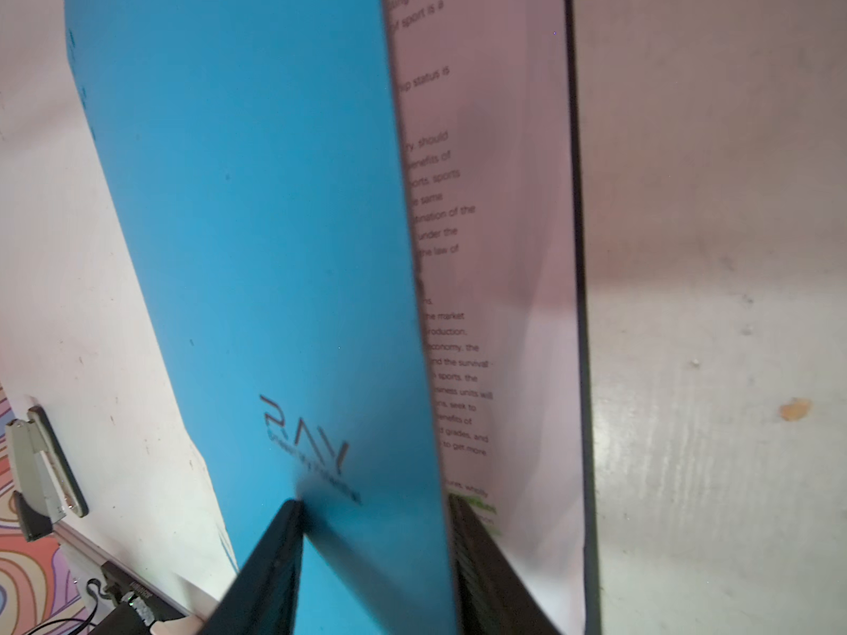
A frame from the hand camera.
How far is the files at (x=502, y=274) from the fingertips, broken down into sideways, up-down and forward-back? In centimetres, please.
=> right: 5.2; up: 3.9; forward: 6.7
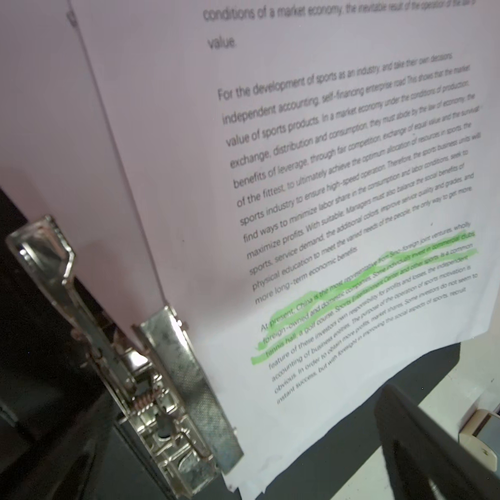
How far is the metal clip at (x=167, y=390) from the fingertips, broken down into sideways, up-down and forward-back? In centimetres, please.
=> left: 2.3; up: 0.5; forward: 0.3
